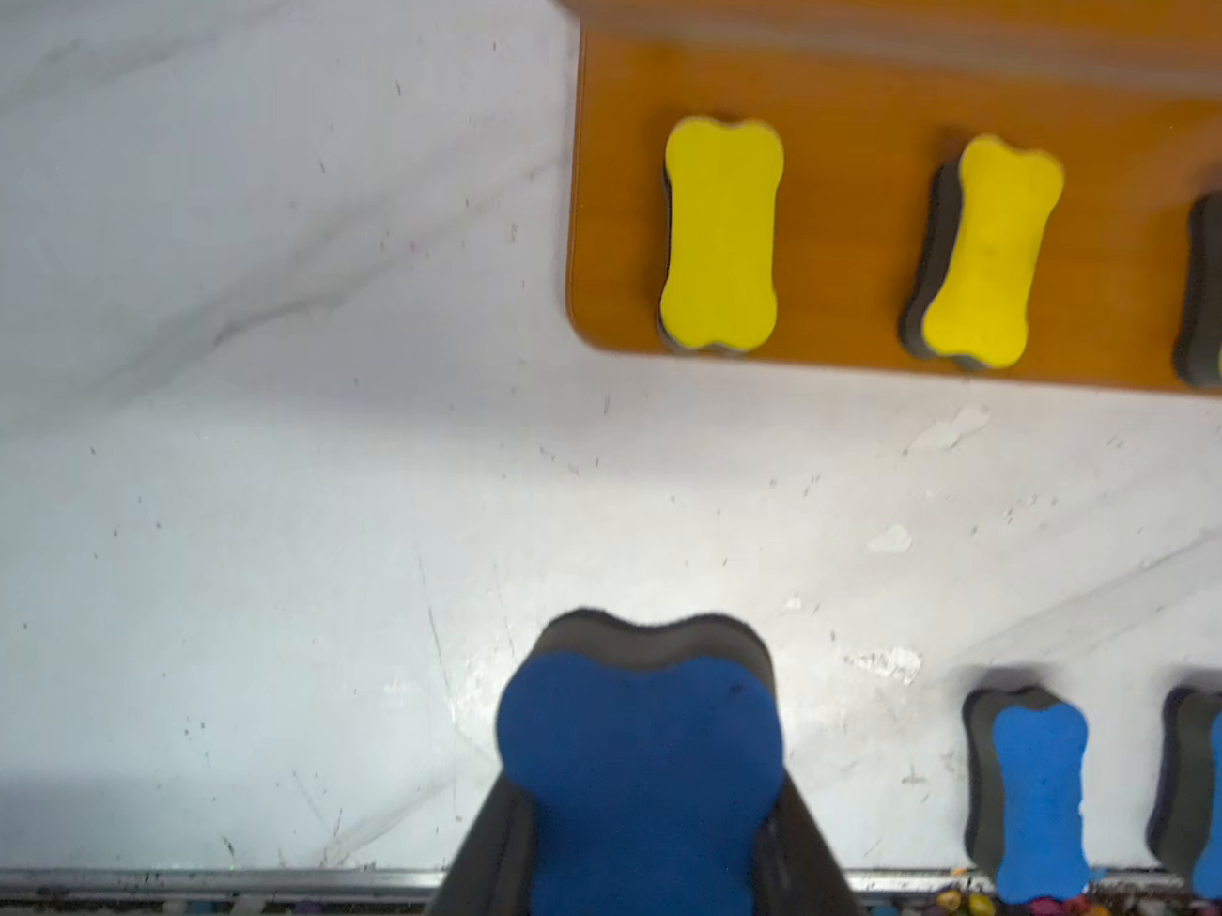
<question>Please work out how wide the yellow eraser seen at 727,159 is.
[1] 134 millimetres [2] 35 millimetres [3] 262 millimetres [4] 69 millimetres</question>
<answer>[2] 35 millimetres</answer>
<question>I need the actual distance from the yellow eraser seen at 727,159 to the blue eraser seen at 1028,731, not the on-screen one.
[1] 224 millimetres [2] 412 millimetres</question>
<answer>[1] 224 millimetres</answer>
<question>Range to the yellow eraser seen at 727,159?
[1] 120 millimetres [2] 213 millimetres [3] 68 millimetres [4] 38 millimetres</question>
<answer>[2] 213 millimetres</answer>
